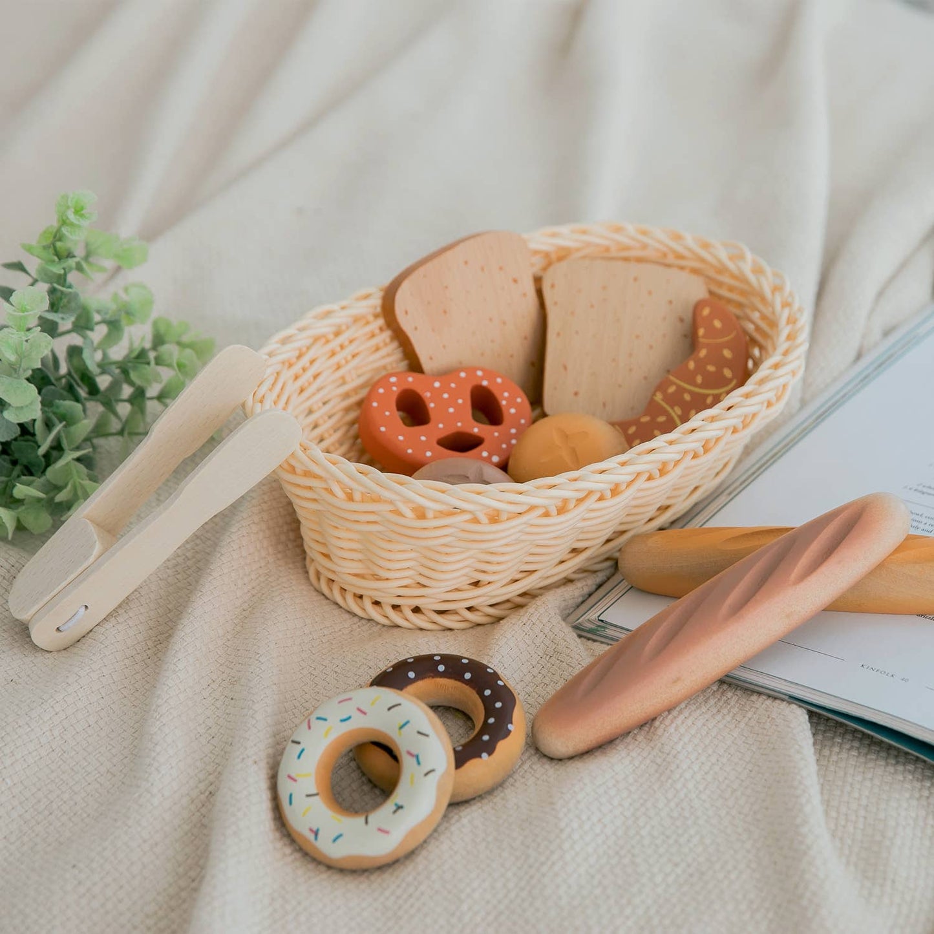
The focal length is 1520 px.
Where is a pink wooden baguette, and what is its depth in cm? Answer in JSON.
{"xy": [720, 625], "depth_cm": 48.7}
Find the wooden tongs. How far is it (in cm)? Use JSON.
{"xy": [203, 494], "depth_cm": 50.5}
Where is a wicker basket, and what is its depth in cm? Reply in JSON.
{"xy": [506, 523], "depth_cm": 50.8}
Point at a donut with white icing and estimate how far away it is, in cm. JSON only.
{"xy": [403, 797], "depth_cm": 46.1}
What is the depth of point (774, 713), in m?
0.51
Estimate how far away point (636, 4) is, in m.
0.82
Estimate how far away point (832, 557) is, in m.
0.49
